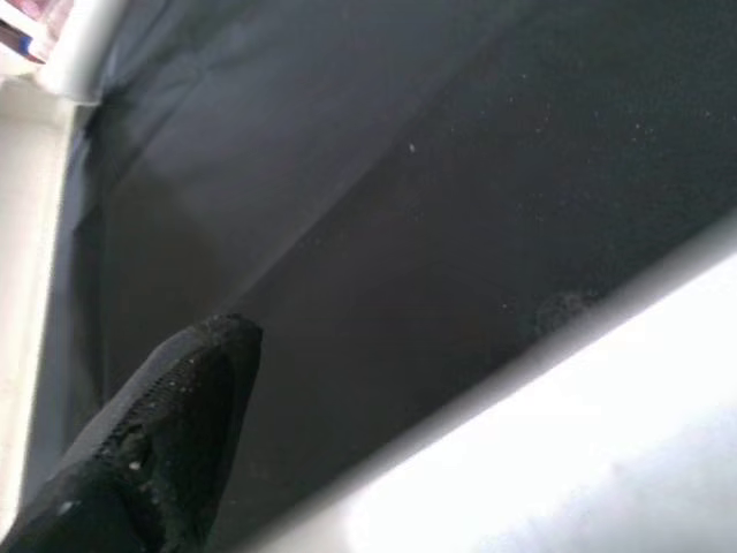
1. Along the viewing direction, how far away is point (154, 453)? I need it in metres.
0.06
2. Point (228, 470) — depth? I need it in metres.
0.08
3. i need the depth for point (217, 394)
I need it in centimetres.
8
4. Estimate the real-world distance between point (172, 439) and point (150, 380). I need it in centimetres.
1
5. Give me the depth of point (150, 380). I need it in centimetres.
7
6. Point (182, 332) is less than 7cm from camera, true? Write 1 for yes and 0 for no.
0
